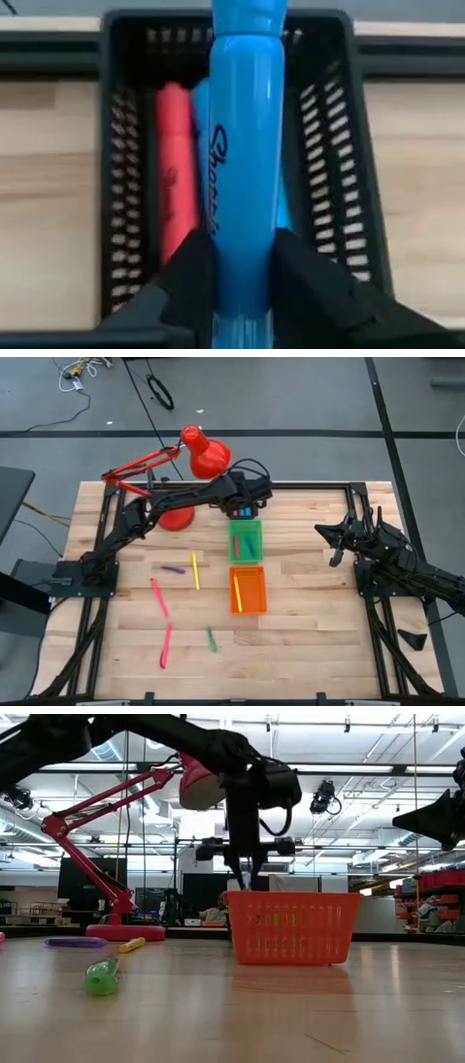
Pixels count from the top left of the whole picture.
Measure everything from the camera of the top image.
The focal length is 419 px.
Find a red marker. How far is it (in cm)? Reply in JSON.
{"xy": [174, 164], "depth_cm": 21.1}
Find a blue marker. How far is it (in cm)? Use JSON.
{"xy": [243, 137], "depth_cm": 9.0}
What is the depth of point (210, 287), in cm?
8.0
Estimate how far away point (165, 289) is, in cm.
7.1
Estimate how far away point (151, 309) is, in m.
0.064
